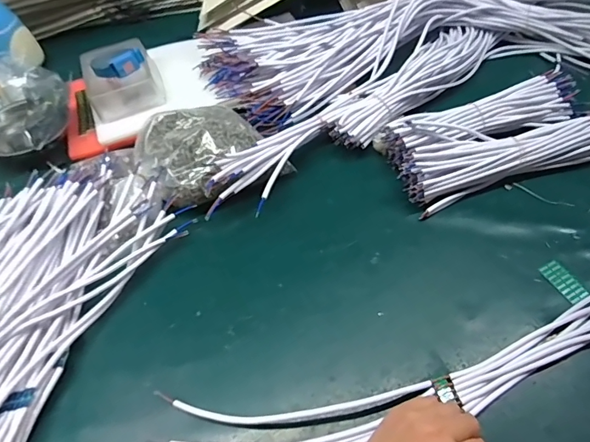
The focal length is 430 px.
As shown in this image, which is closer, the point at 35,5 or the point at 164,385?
the point at 164,385

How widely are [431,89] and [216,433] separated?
56.5cm

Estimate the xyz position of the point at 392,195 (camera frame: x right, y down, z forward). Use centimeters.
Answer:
(13.7, -3.5, 59.0)

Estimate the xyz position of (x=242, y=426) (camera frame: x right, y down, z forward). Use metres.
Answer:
(-0.048, 0.198, 0.425)

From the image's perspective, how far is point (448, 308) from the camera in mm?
471

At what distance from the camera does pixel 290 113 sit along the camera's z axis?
2.278 ft

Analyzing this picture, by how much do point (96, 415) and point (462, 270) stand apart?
41.8cm

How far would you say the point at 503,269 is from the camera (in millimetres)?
490

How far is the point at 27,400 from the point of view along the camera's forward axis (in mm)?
457

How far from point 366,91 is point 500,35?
302mm

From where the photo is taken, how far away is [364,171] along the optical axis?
62.2 cm

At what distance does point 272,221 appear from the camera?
581 mm

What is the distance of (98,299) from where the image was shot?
542 mm

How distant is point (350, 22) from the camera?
77.6 centimetres

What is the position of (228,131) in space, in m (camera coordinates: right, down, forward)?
(-0.088, -0.123, 0.612)

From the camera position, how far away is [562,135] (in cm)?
55.5

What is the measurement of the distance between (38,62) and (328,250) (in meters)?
0.672

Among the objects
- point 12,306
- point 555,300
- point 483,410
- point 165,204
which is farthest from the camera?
point 165,204

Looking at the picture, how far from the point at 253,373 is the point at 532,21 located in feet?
2.432

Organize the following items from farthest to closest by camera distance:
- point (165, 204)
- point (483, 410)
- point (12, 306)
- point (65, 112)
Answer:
point (65, 112) → point (165, 204) → point (12, 306) → point (483, 410)

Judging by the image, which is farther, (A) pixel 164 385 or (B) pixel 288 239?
(B) pixel 288 239

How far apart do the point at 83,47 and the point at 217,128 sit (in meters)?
0.456
